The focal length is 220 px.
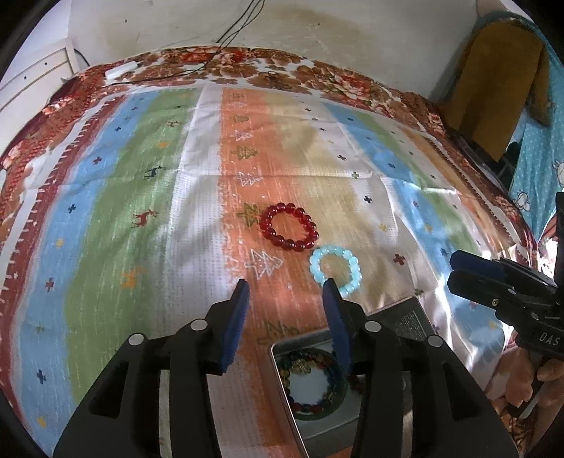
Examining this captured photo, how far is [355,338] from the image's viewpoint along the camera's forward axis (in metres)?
0.074

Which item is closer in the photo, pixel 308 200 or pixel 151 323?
pixel 151 323

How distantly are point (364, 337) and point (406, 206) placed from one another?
1.224 feet

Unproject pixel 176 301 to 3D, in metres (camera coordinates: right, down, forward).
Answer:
(-0.104, 0.065, 0.179)

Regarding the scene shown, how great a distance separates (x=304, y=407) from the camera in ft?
0.486

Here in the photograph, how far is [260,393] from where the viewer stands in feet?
0.494

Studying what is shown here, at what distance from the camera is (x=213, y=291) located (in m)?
0.200

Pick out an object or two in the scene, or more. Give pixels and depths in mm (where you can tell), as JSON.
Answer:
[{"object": "white power strip", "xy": [122, 69]}, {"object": "red bead bracelet", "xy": [289, 226]}, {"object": "striped cloth", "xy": [141, 211], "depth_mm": 230}, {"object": "floral bedspread", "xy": [317, 74], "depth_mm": 745}, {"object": "tin", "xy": [282, 381]}, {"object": "light blue bead bracelet", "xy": [336, 270]}]

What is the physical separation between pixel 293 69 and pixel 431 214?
77.7cm

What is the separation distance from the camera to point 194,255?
0.217m

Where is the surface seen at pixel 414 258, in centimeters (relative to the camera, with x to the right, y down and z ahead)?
(19.6, 4.0, 28.7)

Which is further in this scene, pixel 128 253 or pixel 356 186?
pixel 356 186

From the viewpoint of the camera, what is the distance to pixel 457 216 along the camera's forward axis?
16.65 inches

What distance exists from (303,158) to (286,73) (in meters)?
0.603

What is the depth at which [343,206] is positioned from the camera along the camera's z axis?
325 mm

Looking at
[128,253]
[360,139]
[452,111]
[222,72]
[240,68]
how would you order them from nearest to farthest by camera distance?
[128,253]
[360,139]
[222,72]
[240,68]
[452,111]

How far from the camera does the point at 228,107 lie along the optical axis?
1.448 feet

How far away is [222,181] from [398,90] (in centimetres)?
126.3
